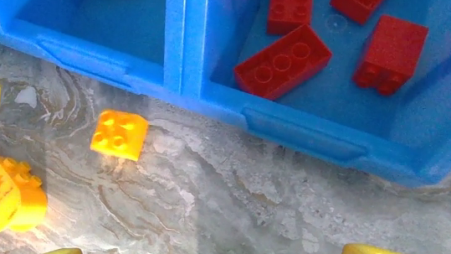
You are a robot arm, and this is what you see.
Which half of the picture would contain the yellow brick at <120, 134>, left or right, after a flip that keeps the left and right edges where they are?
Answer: Left
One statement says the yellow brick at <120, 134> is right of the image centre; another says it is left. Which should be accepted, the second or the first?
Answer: The second
